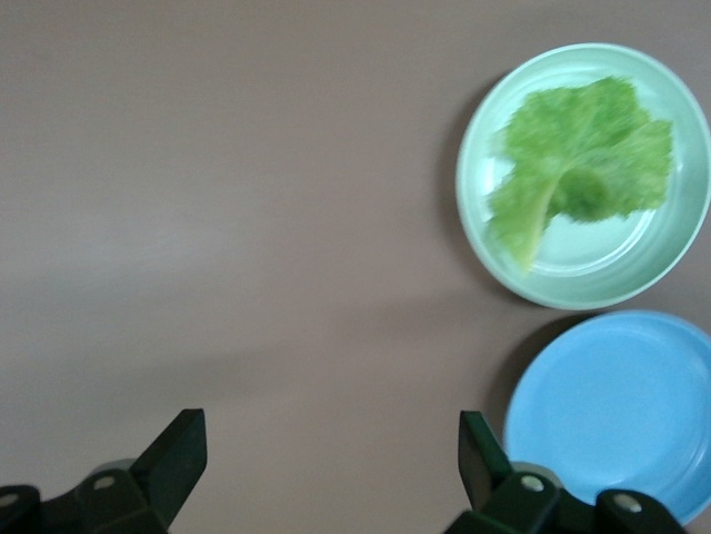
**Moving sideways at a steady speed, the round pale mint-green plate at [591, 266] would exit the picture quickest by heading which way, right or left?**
right

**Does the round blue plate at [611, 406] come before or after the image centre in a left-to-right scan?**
after

